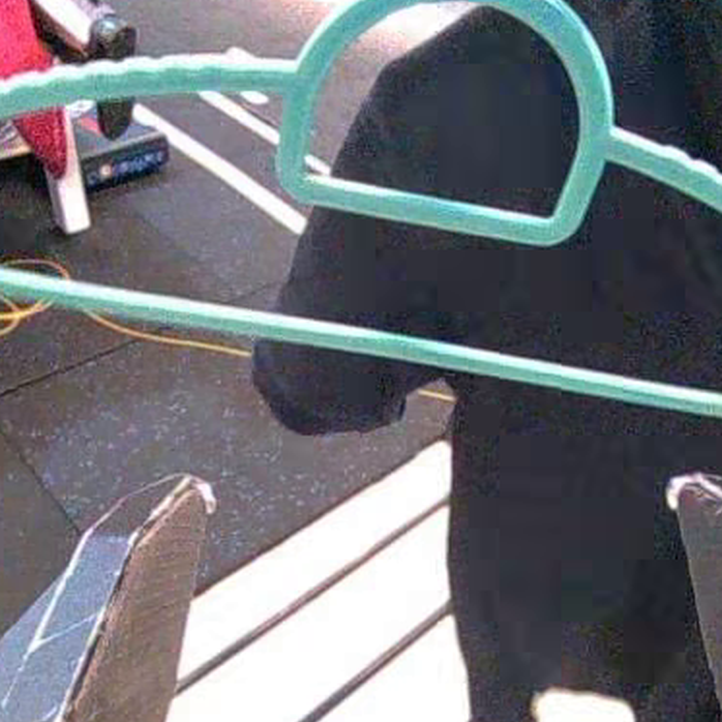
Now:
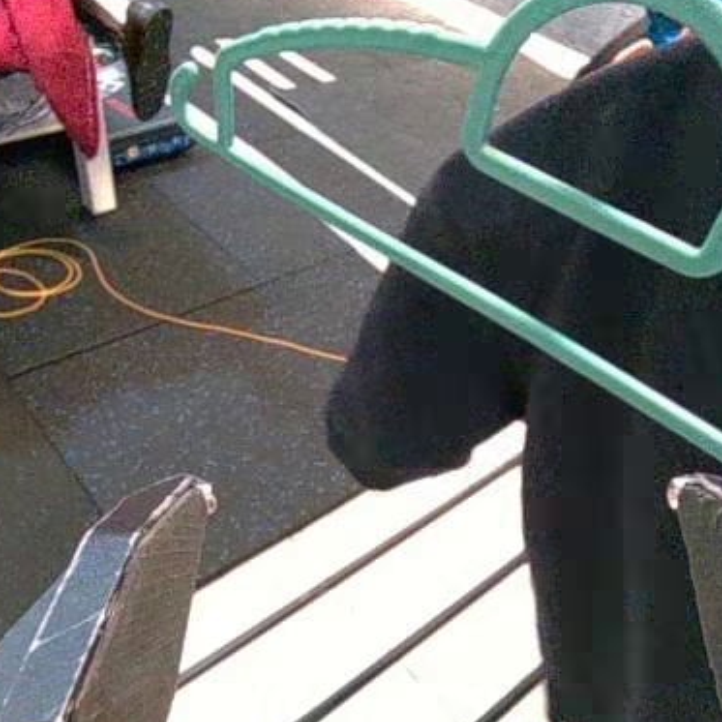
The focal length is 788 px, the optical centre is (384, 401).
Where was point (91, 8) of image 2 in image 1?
[54, 29]
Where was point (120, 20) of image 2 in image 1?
[83, 39]
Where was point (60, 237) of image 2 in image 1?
[33, 258]
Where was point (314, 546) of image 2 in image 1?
[294, 560]
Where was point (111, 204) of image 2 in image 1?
[84, 223]
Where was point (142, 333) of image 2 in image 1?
[117, 352]
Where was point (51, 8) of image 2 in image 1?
[12, 30]
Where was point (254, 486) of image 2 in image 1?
[233, 502]
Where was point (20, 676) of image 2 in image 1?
on the gripper
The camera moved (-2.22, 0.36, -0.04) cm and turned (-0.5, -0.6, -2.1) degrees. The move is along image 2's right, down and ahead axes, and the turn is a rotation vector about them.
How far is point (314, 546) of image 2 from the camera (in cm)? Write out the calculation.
Match in image 1: (294, 560)
Lens distortion: small
Corrected for the turn = (294, 560) rotated by (0.5, 0.6, 2.1) degrees = (297, 549)
Parallax in x = 297 - 314 = -17 px
Pixels from centre = 297 - 384 = -87 px
Depth = (focal length · move right - pixels from centre · move ahead) / parallax = (788 · (-2.22) - (-87) · (-0.04)) / (-17) = (-1749.36 - 3.48) / (-17) = -1752.84 / (-17) = 103.1 cm
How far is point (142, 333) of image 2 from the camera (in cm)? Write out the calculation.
Match in image 1: (117, 352)
Lens distortion: small
Corrected for the turn = (117, 352) rotated by (0.5, 0.6, 2.1) degrees = (128, 336)
Parallax in x = 128 - 142 = -14 px
Pixels from centre = 128 - 384 = -256 px
Depth = (focal length · move right - pixels from centre · move ahead) / parallax = (788 · (-2.22) - (-256) · (-0.04)) / (-14) = (-1749.36 - 10.24) / (-14) = -1759.6 / (-14) = 125.7 cm
